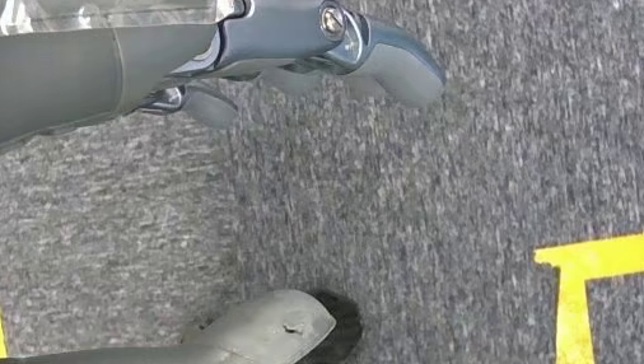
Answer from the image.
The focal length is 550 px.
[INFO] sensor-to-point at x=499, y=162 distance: 0.241 m
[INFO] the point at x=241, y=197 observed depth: 0.259 m
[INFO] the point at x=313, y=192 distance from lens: 0.254 m
